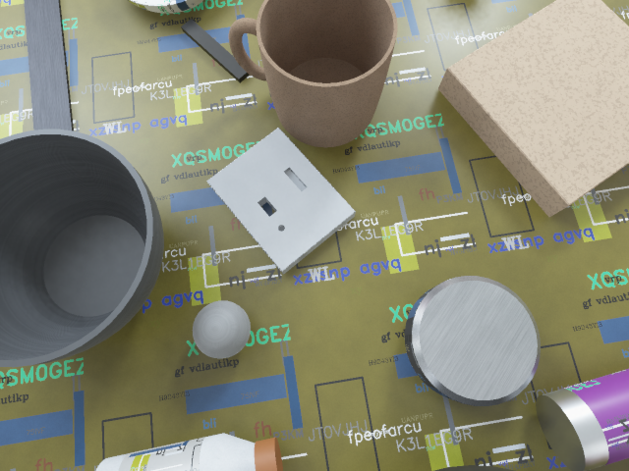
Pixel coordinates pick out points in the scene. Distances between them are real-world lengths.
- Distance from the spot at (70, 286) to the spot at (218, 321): 13.2 cm
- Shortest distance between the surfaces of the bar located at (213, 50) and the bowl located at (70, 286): 13.1 cm
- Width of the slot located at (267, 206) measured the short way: 0.8 cm
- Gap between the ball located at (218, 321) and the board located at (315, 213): 3.9 cm
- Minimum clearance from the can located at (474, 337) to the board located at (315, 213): 8.0 cm
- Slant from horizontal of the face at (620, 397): 36 degrees
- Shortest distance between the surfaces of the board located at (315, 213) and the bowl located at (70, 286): 4.9 cm
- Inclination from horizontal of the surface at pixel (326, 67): 0 degrees
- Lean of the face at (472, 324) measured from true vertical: 90 degrees
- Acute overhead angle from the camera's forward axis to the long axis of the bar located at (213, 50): 41 degrees
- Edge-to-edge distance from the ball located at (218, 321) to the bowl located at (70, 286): 3.4 cm
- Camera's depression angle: 75 degrees
